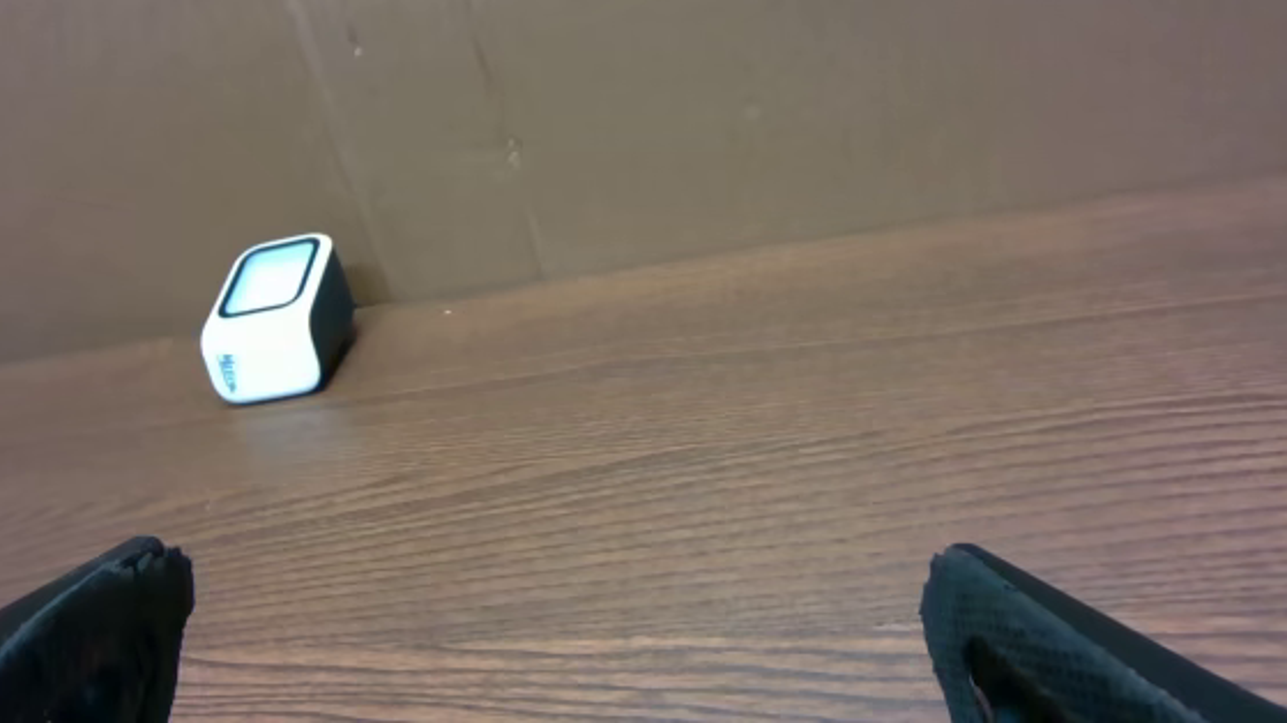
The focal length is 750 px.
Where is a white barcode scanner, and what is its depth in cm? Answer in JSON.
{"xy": [279, 328], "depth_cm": 54.9}
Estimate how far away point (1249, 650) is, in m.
0.246
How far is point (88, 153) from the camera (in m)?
0.685
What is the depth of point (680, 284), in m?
0.590
